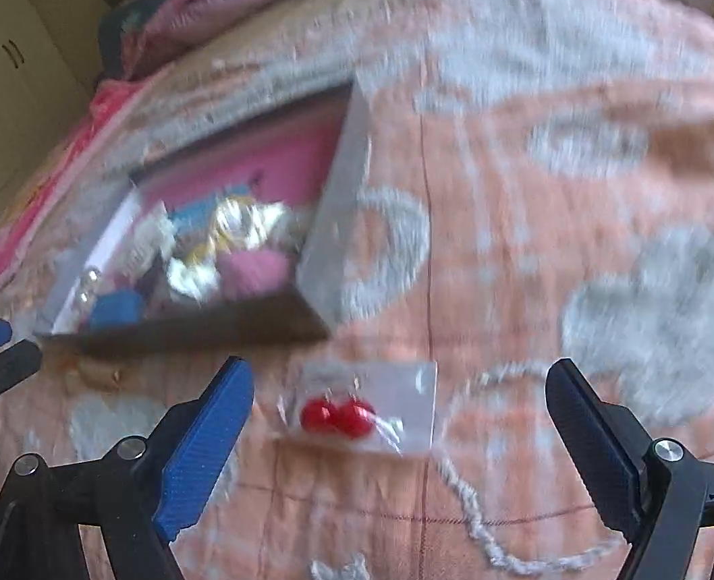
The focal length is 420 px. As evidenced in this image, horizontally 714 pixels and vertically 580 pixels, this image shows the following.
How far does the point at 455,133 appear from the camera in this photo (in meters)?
0.27

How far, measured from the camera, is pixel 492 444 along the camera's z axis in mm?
150

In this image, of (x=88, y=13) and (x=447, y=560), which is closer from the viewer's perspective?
(x=447, y=560)

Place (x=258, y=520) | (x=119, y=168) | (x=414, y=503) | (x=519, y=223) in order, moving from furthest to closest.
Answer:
(x=119, y=168)
(x=519, y=223)
(x=258, y=520)
(x=414, y=503)

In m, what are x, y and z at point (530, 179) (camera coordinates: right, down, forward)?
(0.098, -0.062, 0.215)

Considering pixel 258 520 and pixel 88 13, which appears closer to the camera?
pixel 258 520

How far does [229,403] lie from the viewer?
0.332 ft

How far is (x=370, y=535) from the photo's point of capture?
0.15 meters

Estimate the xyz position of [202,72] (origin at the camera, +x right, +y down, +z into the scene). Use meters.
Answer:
(-0.319, -0.420, 0.701)

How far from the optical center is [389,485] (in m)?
0.16

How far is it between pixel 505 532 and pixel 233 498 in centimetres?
12.7

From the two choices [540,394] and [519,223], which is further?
[519,223]

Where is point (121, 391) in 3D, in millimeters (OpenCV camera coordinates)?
(-172, 76, 260)

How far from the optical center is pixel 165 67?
3.688 feet

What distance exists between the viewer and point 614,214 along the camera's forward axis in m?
0.18

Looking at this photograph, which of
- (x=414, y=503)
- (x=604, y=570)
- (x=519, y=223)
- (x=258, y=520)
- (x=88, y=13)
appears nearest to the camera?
(x=604, y=570)

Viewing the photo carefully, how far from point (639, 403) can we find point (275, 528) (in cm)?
16.4

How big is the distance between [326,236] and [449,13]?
43.2 cm

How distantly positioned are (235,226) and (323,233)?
2.23 inches

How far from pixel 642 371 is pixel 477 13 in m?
0.48

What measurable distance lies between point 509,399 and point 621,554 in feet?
0.27

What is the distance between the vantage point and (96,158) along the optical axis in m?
0.73

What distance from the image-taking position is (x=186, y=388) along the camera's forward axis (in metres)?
0.24
